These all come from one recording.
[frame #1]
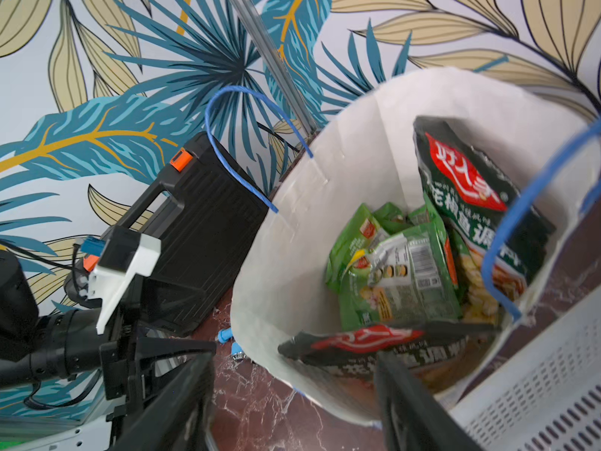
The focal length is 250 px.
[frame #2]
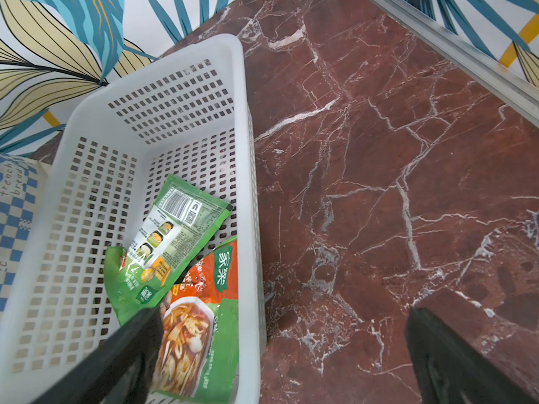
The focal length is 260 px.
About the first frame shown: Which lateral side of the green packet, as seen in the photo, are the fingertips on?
Left
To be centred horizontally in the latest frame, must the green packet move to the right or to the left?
Right
